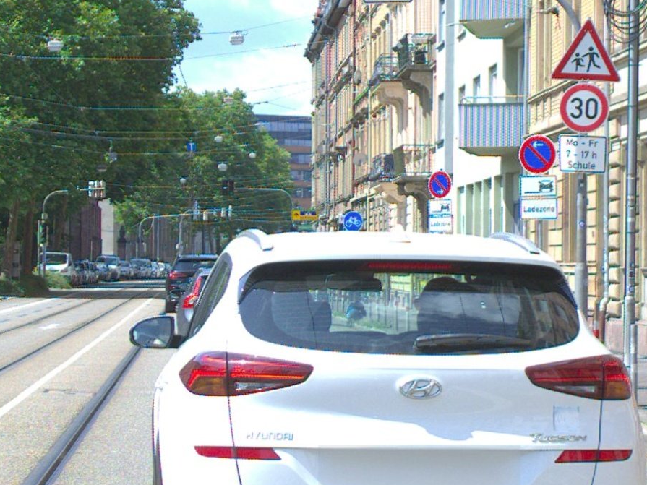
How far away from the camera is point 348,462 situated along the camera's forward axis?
834cm

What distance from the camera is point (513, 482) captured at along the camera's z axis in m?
8.44

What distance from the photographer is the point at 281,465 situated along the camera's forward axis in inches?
330

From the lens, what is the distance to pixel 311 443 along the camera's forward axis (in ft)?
27.4

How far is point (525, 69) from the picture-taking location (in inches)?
2283

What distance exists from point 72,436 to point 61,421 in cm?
203

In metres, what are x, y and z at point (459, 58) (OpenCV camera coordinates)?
(4.05, -5.43, 74.03)

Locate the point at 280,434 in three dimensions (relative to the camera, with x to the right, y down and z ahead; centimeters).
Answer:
(-14, 65, 841)

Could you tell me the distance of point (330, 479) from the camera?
331 inches

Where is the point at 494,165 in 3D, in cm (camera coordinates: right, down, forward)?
(445, -199, 6437)

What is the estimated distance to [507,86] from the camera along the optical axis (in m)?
61.1

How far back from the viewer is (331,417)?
27.4ft

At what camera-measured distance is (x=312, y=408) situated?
27.5 feet
